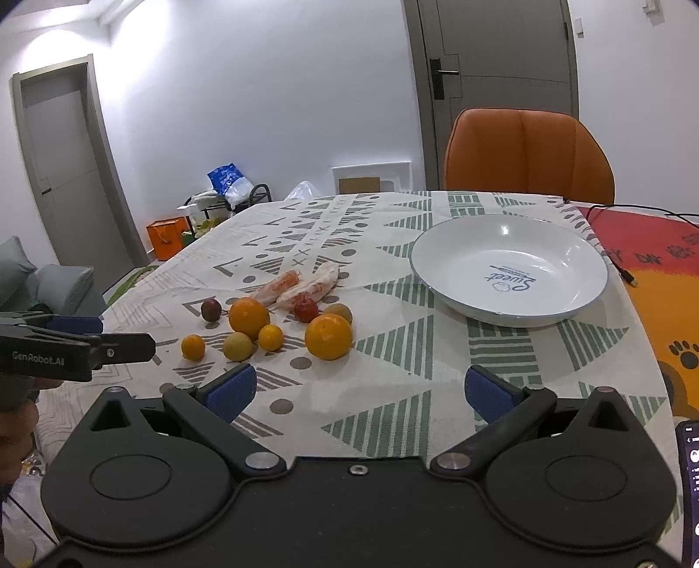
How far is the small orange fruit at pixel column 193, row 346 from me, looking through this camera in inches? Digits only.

11.1

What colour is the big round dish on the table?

White

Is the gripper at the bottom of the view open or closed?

Open

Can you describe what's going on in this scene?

A gripper with blue pads faces a table covered with a patterned cloth, where a group of round fruits sits beside a large shallow dish. Part of another black device reaches in from the left. Behind the table are a chair, pale walls and grey doors.

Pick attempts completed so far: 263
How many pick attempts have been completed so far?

263 pick attempts

